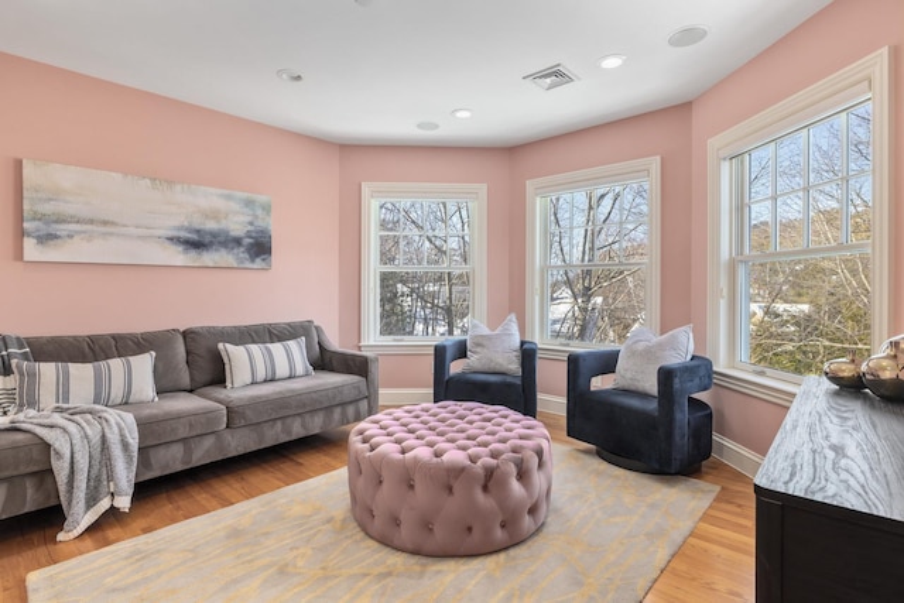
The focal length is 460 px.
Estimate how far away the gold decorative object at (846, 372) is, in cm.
162.5
